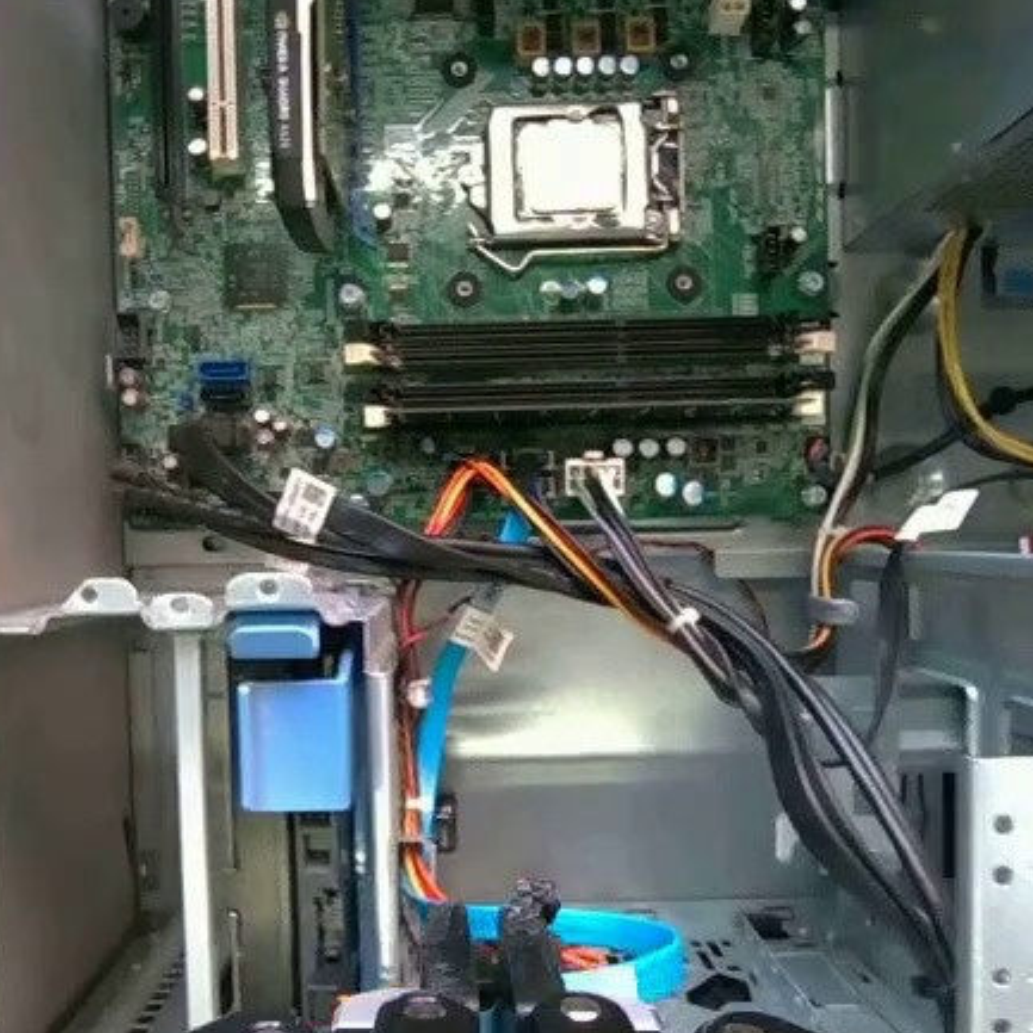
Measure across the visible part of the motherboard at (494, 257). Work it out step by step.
Physical span ≈ 24.3 cm
Edges: (118, 257), (829, 257)
Span in the image = 829 - 118 = 711 px
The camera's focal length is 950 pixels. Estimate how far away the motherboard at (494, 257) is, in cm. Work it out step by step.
Distance = focal length * physical span / span in the image = 950 * 24.3 / 711 = 32.5 cm
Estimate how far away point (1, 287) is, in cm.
24.3
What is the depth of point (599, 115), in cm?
31.5
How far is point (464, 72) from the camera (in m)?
0.319
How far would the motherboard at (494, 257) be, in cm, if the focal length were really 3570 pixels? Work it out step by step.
Distance = focal length * physical span / span in the image = 3570 * 24.3 / 711 = 122.0 cm
